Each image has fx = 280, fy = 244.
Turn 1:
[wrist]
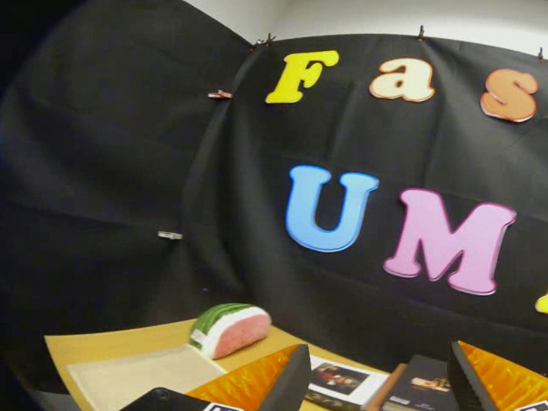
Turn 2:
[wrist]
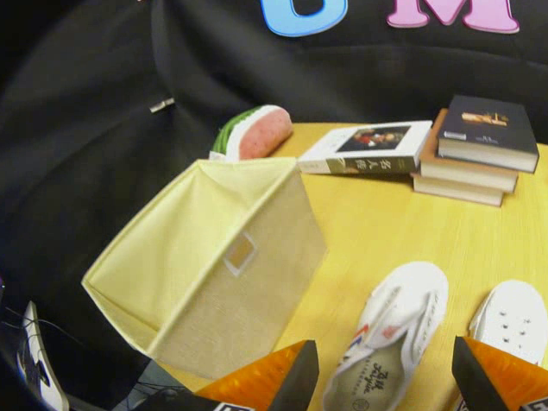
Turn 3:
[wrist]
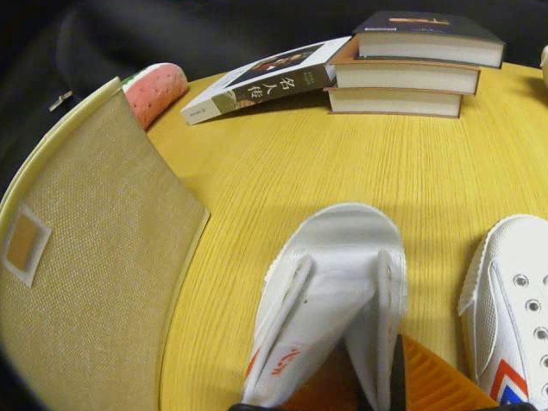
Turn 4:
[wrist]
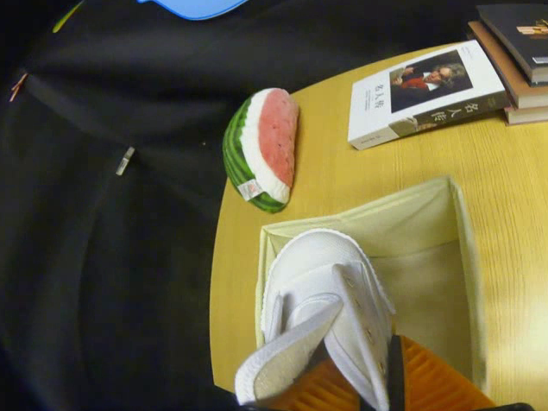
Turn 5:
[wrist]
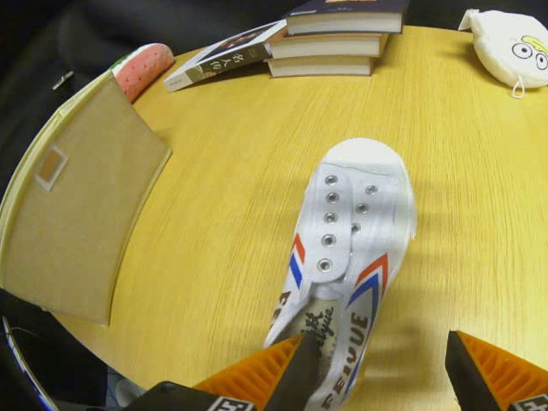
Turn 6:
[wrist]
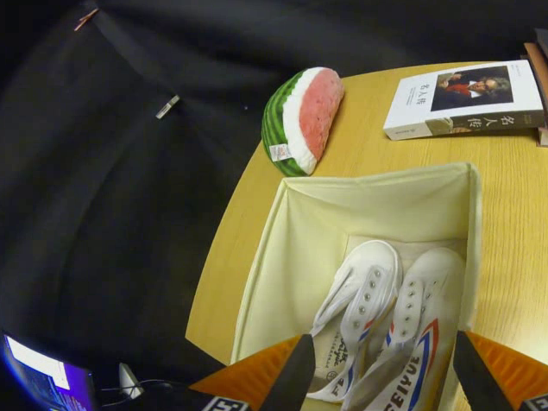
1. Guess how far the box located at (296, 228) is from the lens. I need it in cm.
32.6 cm
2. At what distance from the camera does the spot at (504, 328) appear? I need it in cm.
20.8 cm
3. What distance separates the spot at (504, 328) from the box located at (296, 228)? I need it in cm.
28.0 cm
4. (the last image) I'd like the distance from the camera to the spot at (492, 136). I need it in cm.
33.6 cm
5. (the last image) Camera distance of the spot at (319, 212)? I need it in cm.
34.4 cm
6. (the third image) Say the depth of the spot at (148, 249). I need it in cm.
20.5 cm
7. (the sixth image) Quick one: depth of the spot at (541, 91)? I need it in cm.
24.7 cm
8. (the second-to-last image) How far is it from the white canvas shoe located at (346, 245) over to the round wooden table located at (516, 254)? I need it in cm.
15.3 cm
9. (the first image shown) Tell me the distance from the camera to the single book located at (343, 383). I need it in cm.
50.3 cm
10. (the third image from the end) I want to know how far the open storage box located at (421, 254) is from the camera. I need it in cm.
31.7 cm
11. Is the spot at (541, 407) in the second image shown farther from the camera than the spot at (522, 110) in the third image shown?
no
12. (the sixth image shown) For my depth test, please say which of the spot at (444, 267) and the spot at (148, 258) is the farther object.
the spot at (148, 258)
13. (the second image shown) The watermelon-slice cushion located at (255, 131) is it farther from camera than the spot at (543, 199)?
yes
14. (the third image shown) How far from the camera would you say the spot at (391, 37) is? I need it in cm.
24.0 cm
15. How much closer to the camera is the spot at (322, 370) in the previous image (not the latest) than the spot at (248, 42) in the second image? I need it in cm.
69.2 cm
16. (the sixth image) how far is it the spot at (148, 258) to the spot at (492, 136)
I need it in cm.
105.1 cm
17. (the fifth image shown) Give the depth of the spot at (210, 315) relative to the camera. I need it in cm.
24.4 cm
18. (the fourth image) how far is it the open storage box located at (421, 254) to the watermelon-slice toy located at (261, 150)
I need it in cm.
32.9 cm
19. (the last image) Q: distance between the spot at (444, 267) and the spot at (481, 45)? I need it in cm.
63.9 cm
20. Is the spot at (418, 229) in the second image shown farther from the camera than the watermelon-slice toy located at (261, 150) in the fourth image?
no
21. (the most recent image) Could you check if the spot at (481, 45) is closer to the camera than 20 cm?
no
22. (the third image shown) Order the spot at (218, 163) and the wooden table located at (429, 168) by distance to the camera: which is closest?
the wooden table located at (429, 168)
